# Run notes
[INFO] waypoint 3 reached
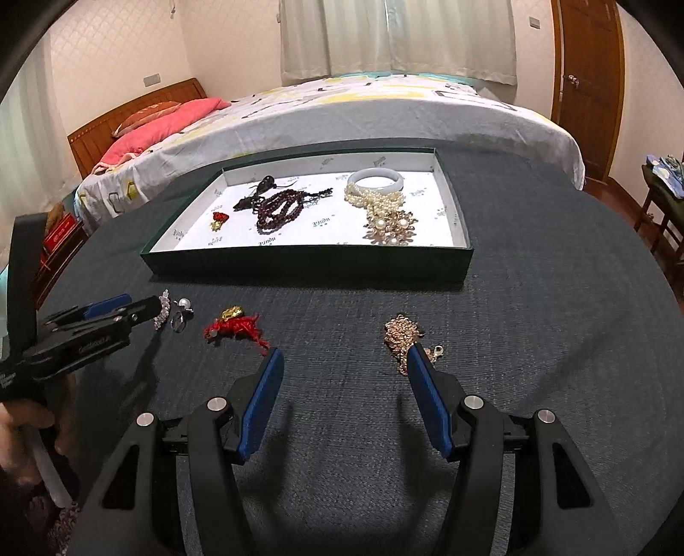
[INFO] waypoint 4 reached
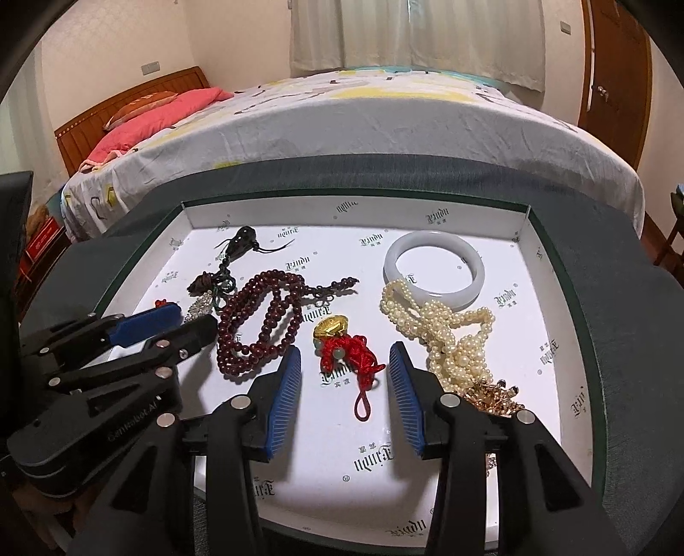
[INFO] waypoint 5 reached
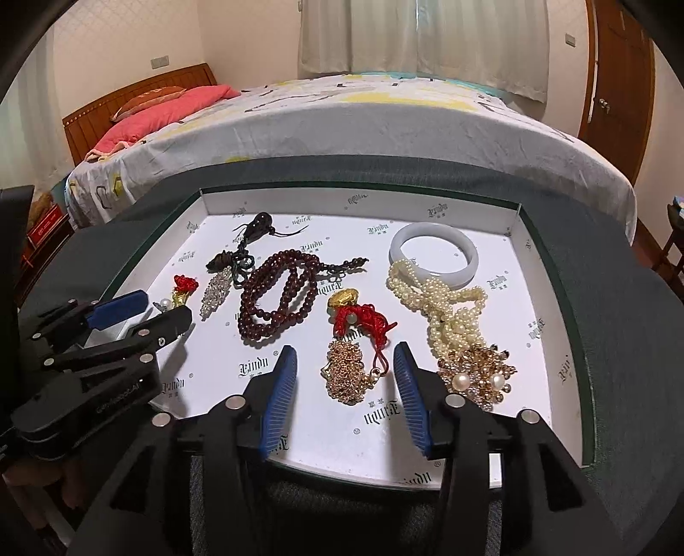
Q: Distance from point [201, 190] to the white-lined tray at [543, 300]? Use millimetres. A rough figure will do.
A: 331
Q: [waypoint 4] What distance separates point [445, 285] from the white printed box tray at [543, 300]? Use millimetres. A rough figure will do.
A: 71
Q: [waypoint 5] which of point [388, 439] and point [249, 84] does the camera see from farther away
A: point [249, 84]
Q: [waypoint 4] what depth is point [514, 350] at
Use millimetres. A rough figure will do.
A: 125
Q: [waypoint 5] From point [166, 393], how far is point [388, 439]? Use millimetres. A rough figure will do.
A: 134
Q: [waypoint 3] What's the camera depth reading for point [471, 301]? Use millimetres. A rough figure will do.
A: 176
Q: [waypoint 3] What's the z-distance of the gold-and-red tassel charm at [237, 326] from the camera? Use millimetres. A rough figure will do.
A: 176
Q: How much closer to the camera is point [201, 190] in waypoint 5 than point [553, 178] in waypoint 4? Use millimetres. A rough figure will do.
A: 45
